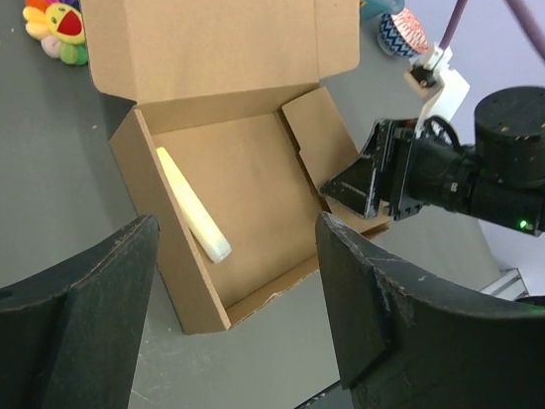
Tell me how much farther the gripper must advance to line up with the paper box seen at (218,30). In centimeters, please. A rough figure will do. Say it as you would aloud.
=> Twenty-three centimetres.
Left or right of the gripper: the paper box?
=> Left.
